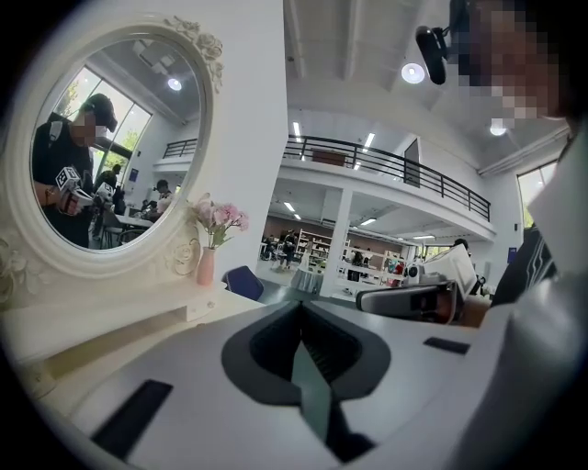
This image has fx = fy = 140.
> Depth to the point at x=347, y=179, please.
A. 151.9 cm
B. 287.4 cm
B
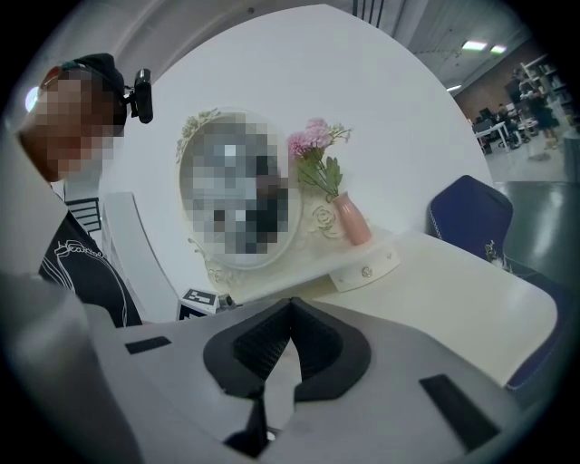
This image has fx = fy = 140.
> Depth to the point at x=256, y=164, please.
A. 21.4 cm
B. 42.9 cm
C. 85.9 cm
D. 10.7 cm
B
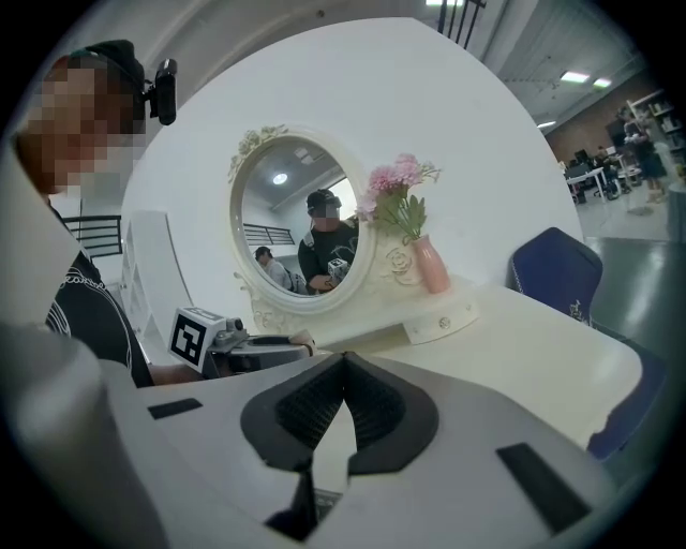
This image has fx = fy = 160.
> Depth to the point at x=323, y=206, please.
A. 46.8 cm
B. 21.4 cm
A
